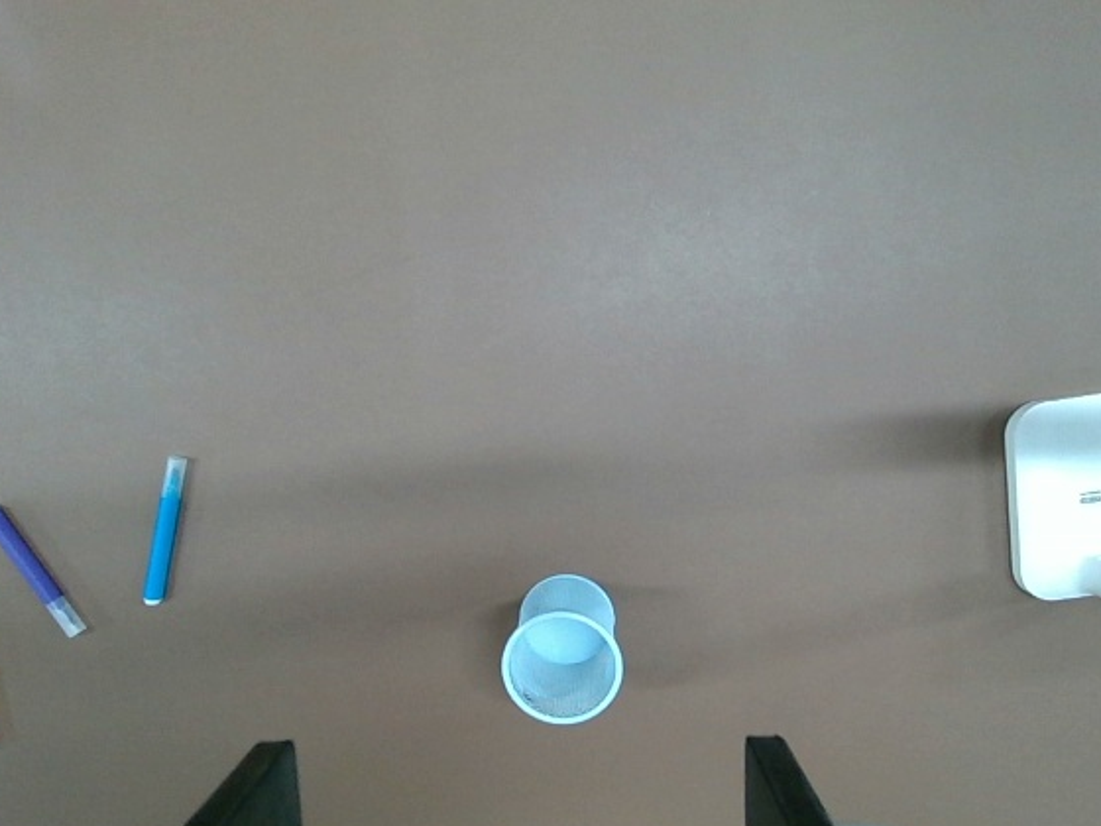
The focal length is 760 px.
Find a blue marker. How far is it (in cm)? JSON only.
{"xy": [168, 531], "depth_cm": 64.4}
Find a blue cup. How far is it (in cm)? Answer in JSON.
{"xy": [563, 665], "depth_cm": 65.6}
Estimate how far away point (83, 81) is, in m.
0.597
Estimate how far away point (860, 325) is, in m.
0.615
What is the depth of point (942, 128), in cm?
58.9
